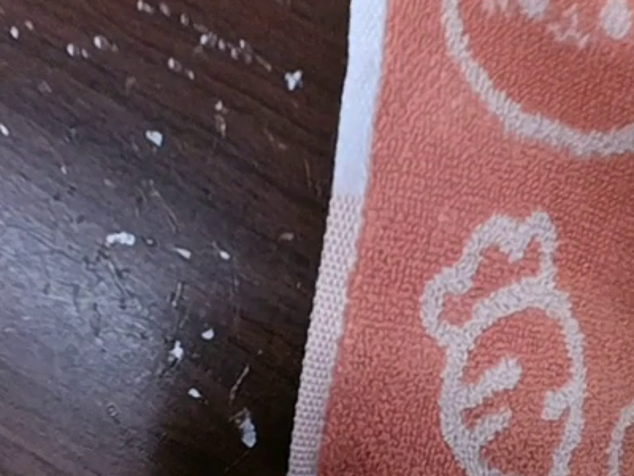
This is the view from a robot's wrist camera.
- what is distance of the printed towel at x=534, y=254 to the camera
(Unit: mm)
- 103 mm
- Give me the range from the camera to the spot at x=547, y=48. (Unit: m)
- 0.099 m
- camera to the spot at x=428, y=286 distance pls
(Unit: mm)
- 102 mm
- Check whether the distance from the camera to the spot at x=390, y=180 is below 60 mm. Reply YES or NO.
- NO
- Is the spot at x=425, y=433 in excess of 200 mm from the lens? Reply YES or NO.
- NO
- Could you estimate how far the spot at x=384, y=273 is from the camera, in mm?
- 101 mm
